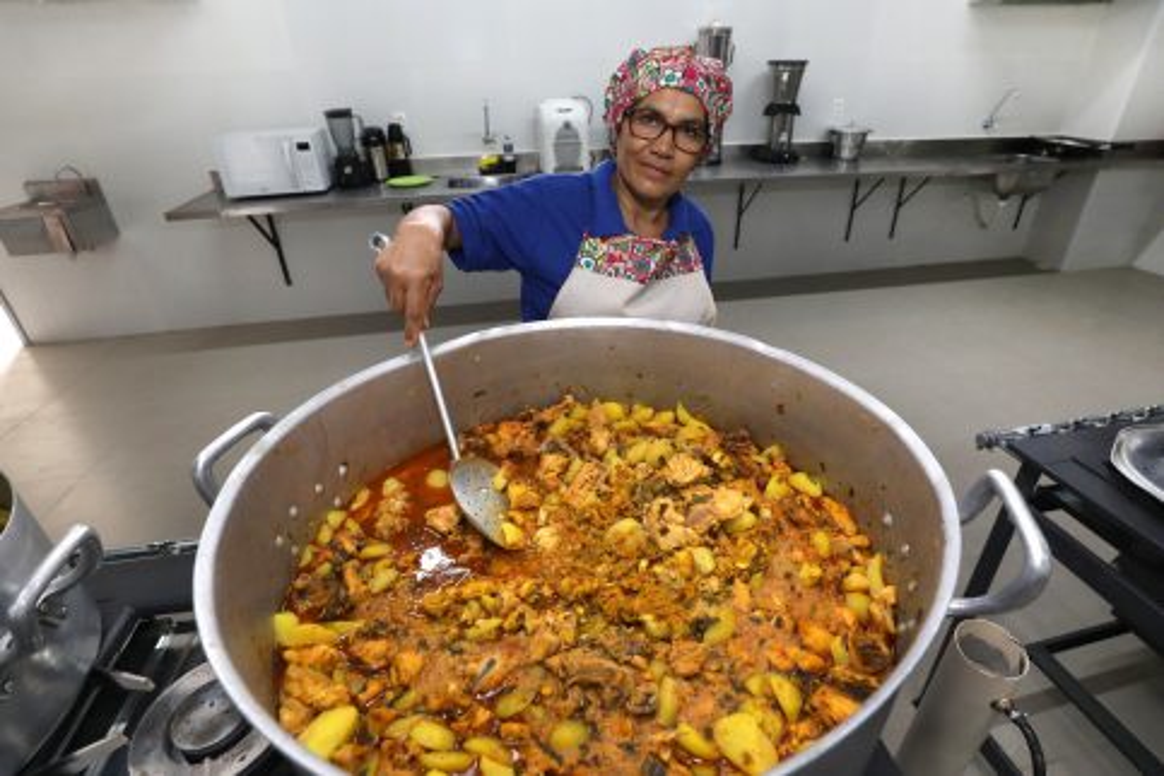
Input: I'd like the real length of the eyeglasses, please. In metres, please. Digits only.
Output: 0.13
Input: Distance of the blue t-shirt from the lens (metres)? Digits only.
Output: 1.26
Input: What's the depth to the woman (metres)? Digits only.
Output: 1.27
